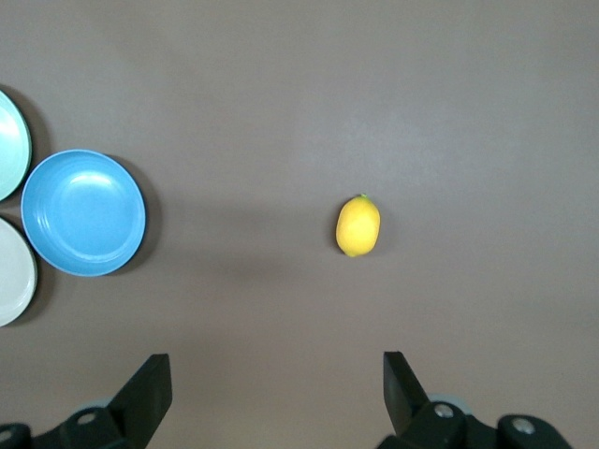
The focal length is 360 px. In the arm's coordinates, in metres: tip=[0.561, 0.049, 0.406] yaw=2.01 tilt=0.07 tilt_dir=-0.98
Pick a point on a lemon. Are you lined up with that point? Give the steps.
Lemon: at (358, 224)
Going straight down, the gripper lands at: (310, 230)
Gap right in the image ≈ 0.071 m
Gap up in the image ≈ 0.016 m
Image right, in the arm's axes = (cos(yaw), sin(yaw)) = (cos(2.01), sin(2.01)) = (-0.425, 0.905)
Image up, in the arm's axes = (-sin(yaw), cos(yaw)) = (-0.905, -0.425)
Move = gap right × image right + gap up × image up = 0.071 × (-0.425, 0.905) + 0.016 × (-0.905, -0.425) = (-0.045, 0.057) m
Goal = tip + move = (0.561, 0.049) + (-0.045, 0.057) = (0.516, 0.106) m
Length of the move = √((-0.045)² + 0.057²) = 0.073 m
Lined up (within 0.02 m)? 0.073 ≥ 0.02, so no
